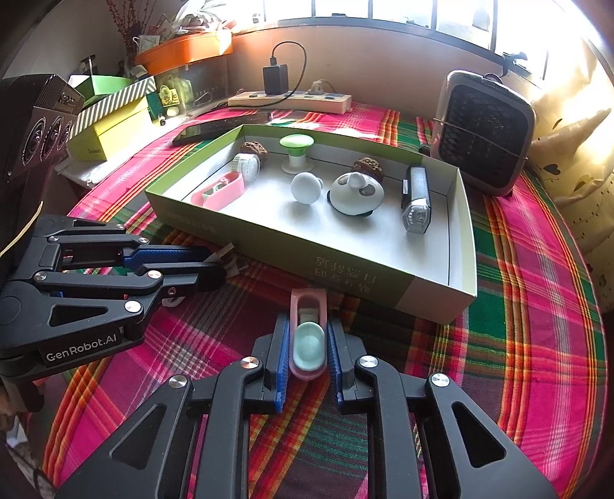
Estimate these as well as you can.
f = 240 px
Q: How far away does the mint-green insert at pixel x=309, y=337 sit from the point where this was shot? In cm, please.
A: 10.1
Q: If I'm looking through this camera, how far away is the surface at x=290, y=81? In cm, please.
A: 48.0
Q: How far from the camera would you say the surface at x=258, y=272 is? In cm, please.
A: 15.1
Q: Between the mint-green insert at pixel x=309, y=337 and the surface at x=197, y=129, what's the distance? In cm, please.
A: 37.4
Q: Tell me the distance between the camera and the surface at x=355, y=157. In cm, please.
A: 21.7
